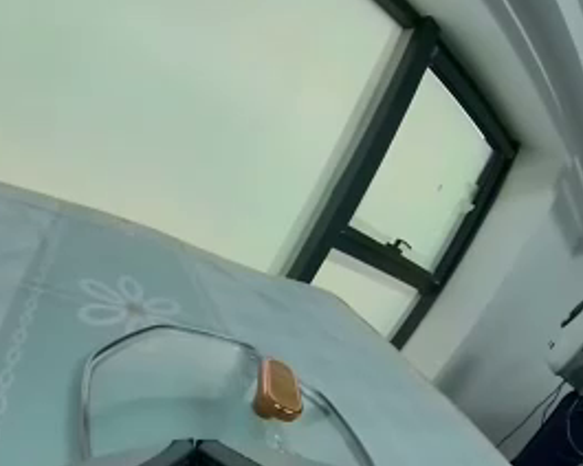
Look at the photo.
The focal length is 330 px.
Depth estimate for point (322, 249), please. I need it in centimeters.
129.4 centimeters
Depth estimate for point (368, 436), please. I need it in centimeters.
39.6 centimeters
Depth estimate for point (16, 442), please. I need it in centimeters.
13.4 centimeters
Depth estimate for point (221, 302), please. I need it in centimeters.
53.4 centimeters
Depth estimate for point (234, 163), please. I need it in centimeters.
110.6 centimeters
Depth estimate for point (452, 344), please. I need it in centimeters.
167.5 centimeters
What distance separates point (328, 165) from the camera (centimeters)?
129.4 centimeters
